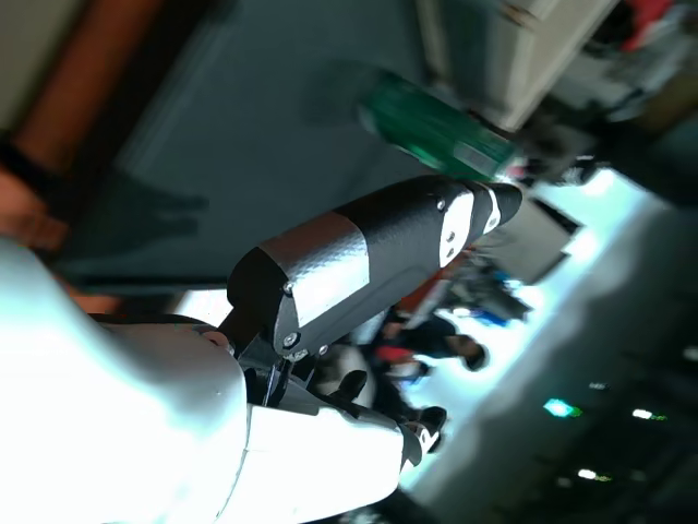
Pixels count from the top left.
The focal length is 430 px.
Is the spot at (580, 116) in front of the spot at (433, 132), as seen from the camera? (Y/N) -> N
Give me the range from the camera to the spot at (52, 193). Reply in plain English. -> It's roughly 0.6 feet from the lens.
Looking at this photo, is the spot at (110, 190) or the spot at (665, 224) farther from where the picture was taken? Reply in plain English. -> It would be the spot at (665, 224).
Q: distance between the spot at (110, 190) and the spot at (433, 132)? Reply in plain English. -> Looks like 0.8 feet.
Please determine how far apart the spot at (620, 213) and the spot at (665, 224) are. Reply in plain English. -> 1.4 feet or so.
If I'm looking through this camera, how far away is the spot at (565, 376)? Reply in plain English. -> It's about 13.4 feet away.
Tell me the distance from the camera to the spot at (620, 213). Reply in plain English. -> The spot at (620, 213) sits about 13.6 feet away.
